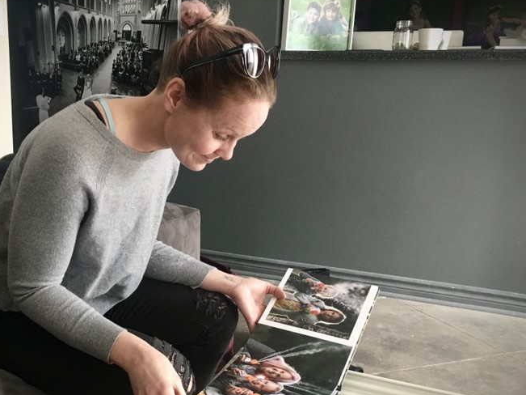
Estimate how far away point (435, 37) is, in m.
2.40
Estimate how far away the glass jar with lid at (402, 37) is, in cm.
249.0
